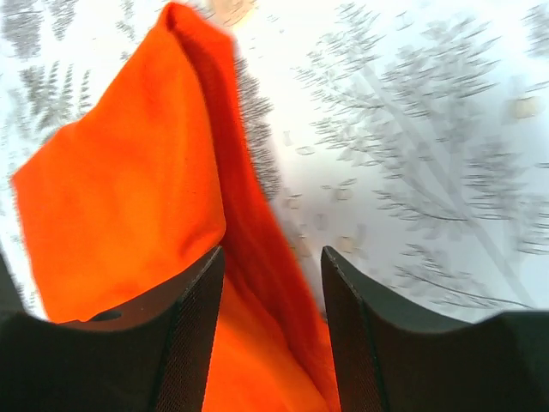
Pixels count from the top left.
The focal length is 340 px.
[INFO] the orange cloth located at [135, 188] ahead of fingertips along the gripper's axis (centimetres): 5.4
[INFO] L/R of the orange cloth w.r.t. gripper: left
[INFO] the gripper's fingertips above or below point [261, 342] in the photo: above
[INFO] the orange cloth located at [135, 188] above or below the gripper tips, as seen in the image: above
